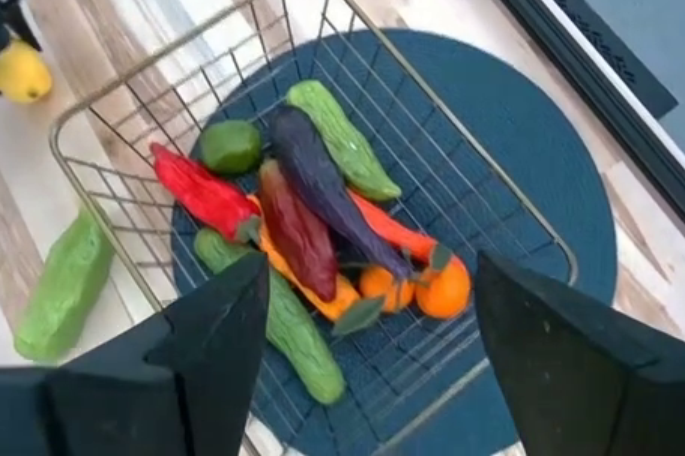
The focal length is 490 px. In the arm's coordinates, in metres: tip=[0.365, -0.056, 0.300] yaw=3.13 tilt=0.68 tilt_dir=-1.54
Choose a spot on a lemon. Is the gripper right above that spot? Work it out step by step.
Lemon: pixel (18, 71)
Where the gripper would land: (356, 327)
Gap right in the image ≈ -0.272 m
Gap up in the image ≈ 0.199 m
Image right, in the arm's axes = (cos(yaw), sin(yaw)) = (cos(3.13), sin(3.13)) = (-1.000, 0.012)
Image up, in the arm's axes = (-sin(yaw), cos(yaw)) = (-0.012, -1.000)
Move = gap right × image right + gap up × image up = -0.272 × (-1.000, 0.012) + 0.199 × (-0.012, -1.000) = (0.270, -0.202) m
Goal = tip + move = (0.365, -0.056) + (0.270, -0.202) = (0.635, -0.258) m
Length of the move = √(0.270² + (-0.202)²) = 0.337 m
Lined up (within 0.02 m)? 0.337 ≥ 0.02, so no
